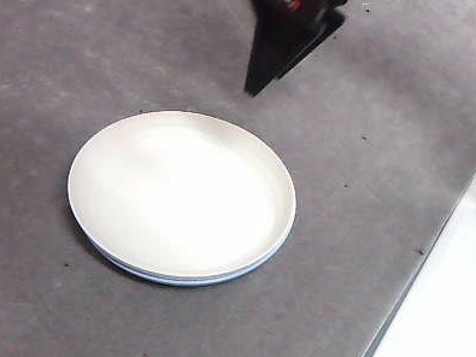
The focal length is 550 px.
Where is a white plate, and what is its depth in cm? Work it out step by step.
Location: (180, 194)
Opposite edges: (69, 198), (294, 198)
Size in pixels = 294 − 69 = 225 px
Physical size ≈ 20.5 cm
Distance from the camera = focal length × physical size ÷ size in pixels = 550 × 20.5 ÷ 225 = 50.1 cm
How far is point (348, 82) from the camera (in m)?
0.685
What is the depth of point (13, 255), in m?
0.471
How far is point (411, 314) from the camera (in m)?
0.505
